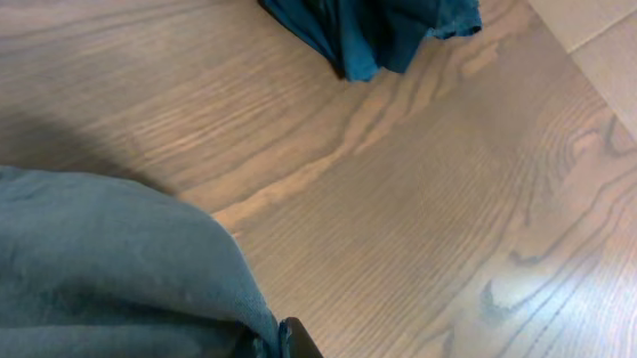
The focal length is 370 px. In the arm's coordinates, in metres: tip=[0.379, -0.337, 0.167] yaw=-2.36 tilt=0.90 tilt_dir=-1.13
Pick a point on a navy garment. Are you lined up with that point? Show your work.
Navy garment: at (367, 33)
Where the gripper would land if lowered vertically: (173, 345)
Offset right in the picture: about 0.143 m
Offset up in the picture: about 0.278 m
Picture right, in the arm's axes = (cos(yaw), sin(yaw)) = (cos(-2.36), sin(-2.36)) = (-0.710, -0.704)
Picture up, in the arm's axes = (-sin(yaw), cos(yaw)) = (0.704, -0.710)
Move = offset right * picture right + offset up * picture up = 0.143 * (-0.710, -0.704) + 0.278 * (0.704, -0.710) = (0.094, -0.298) m
Target = tip + move = (0.379, -0.337) + (0.094, -0.298) = (0.473, -0.635) m
Length of the move = sqrt(0.094^2 + (-0.298)^2) = 0.312 m
Lined up (within 0.02 m)? 0.312 >= 0.02, so no
